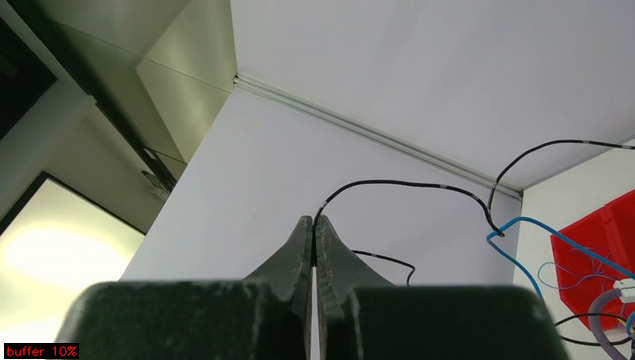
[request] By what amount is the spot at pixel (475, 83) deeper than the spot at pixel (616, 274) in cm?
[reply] 15.6 cm
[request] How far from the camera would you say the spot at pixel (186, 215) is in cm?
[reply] 88.1 cm
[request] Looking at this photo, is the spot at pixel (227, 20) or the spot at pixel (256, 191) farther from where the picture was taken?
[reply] the spot at pixel (227, 20)
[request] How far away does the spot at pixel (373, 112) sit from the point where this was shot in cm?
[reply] 95.2 cm
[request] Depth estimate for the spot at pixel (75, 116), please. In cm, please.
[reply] 184.0 cm
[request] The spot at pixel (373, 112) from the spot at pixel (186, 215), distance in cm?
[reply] 60.6 cm
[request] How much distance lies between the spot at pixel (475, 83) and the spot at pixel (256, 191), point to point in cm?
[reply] 62.0 cm
